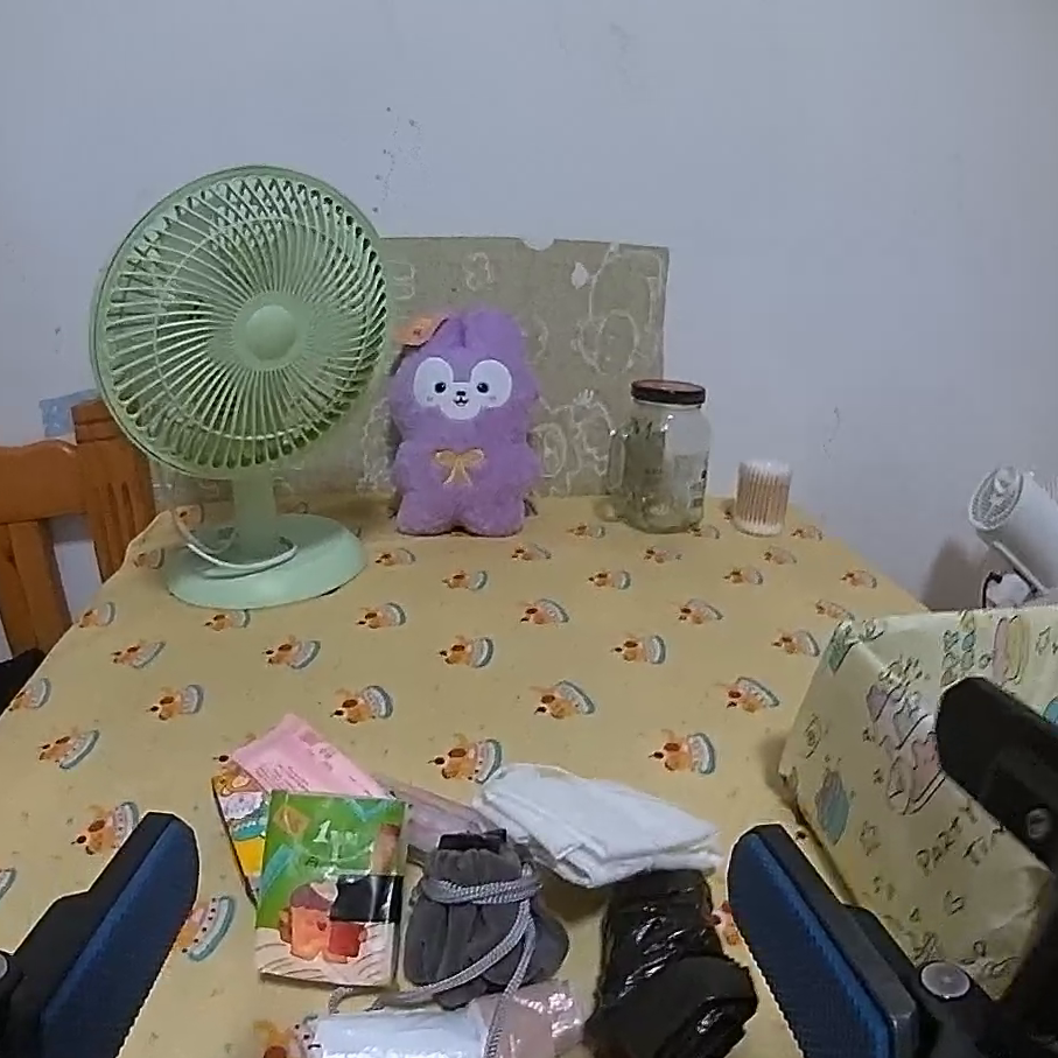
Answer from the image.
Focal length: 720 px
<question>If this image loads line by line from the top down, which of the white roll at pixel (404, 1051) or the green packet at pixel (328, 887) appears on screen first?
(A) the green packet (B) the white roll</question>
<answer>A</answer>
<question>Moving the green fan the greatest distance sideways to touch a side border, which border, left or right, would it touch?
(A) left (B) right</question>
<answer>B</answer>
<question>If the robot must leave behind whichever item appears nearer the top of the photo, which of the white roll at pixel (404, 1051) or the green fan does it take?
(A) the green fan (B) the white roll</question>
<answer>B</answer>
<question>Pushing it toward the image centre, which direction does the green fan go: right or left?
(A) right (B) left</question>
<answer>A</answer>
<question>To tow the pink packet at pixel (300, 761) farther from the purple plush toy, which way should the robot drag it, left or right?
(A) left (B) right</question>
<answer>A</answer>
